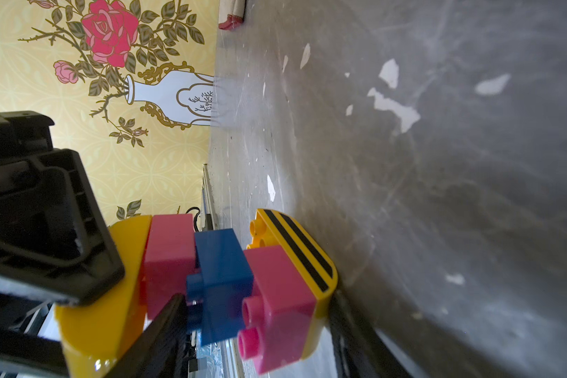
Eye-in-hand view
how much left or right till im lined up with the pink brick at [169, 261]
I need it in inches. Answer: 1.3 in left
